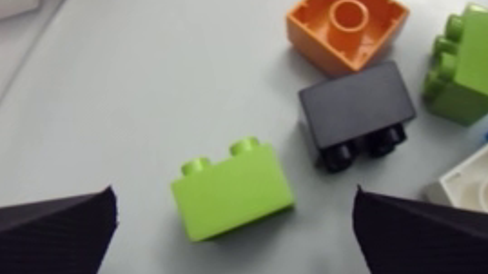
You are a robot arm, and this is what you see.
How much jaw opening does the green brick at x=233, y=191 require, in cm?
approximately 1.8 cm

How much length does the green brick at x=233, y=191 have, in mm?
approximately 31 mm

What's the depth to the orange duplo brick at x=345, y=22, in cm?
approximately 14.5 cm

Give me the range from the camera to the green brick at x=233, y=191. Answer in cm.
approximately 11.2 cm

